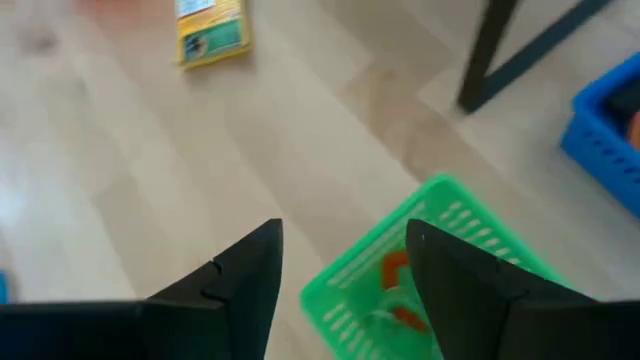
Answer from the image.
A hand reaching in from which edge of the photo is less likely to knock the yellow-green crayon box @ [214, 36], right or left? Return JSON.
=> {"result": "right"}
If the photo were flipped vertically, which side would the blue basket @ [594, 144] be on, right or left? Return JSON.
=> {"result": "right"}
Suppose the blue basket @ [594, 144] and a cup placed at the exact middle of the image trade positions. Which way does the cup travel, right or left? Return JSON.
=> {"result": "right"}
